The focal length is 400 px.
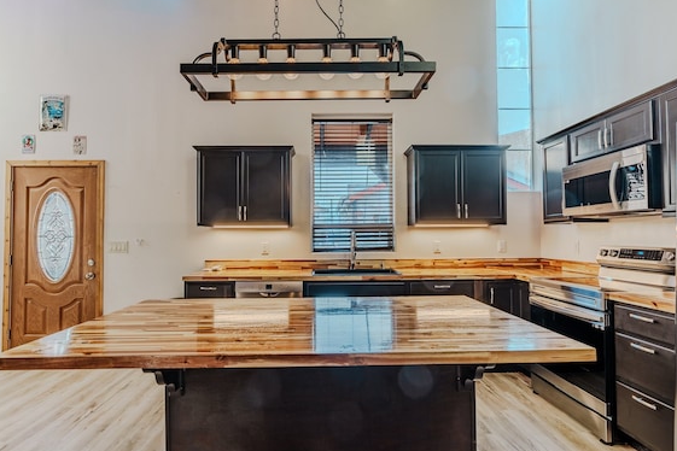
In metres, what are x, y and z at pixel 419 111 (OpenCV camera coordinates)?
(0.86, -1.22, 4.34)

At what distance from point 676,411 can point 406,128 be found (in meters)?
3.21

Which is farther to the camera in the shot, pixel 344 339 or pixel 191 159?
pixel 191 159

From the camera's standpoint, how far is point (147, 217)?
427 centimetres

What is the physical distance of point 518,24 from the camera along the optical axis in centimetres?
454

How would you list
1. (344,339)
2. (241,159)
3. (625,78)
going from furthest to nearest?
(241,159), (625,78), (344,339)

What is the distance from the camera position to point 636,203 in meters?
2.59

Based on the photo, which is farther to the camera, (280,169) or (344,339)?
(280,169)

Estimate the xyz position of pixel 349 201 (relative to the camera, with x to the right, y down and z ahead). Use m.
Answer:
(0.11, -0.25, 4.30)

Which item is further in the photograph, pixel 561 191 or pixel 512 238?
pixel 512 238

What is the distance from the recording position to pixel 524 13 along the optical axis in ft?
14.9

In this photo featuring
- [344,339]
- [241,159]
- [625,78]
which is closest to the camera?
[344,339]

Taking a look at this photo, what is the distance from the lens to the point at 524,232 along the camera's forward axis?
14.2 ft

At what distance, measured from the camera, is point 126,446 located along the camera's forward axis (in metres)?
2.38

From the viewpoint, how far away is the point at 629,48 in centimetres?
309

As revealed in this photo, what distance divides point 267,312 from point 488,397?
2183 mm

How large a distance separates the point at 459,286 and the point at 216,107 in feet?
10.1

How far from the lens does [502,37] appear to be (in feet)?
14.8

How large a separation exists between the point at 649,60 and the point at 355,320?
292 cm

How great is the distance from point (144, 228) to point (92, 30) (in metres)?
2.21

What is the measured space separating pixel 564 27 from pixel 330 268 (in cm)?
326

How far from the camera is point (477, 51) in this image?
4402mm

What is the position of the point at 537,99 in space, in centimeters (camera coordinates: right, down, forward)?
(214, -135, 437)
